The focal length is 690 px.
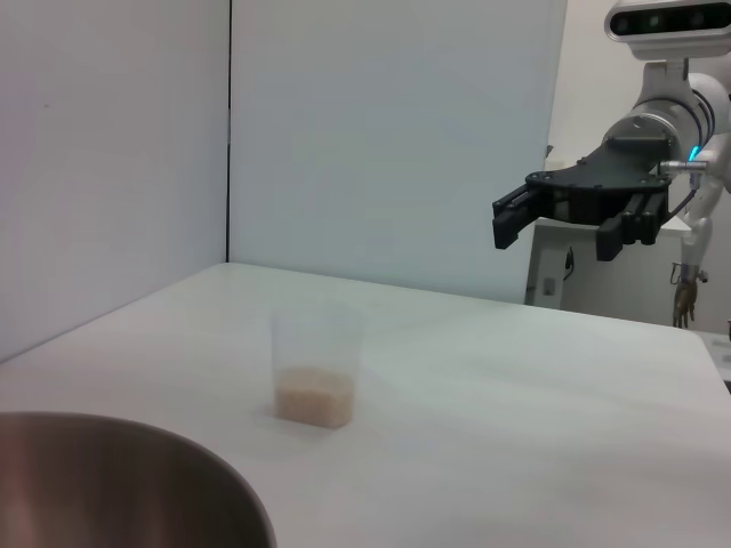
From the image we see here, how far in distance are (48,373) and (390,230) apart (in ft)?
1.447

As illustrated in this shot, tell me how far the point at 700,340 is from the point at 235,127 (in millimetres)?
603

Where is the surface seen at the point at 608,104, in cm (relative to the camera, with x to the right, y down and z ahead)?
(80.7, -55.7, 226.2)

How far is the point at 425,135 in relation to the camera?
2.721 feet

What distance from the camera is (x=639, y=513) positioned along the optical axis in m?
0.433

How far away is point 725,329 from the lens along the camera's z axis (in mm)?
2577

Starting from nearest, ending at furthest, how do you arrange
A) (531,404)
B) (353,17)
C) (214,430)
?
(214,430) < (531,404) < (353,17)

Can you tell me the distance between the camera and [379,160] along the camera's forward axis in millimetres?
854

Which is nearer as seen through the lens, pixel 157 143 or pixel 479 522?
pixel 479 522

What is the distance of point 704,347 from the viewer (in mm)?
731

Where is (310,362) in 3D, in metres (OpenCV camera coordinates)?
(-0.036, 0.065, 0.524)

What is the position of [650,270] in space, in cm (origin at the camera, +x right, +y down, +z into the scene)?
(100.1, -2.4, 240.0)

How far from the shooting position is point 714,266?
2534 millimetres

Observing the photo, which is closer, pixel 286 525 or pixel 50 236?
pixel 286 525

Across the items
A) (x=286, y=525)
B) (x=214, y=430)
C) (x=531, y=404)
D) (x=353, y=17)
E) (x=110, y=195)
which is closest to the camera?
(x=286, y=525)

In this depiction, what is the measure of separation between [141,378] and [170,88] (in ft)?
1.124

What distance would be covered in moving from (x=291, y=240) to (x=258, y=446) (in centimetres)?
46.7

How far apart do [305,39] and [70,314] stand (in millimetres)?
424

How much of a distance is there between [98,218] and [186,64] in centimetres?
21.8

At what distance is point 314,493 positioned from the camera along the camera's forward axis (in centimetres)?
43.2

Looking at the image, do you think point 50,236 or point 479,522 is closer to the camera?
point 479,522

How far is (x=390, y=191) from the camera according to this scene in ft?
2.822

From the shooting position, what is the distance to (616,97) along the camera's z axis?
225.3cm
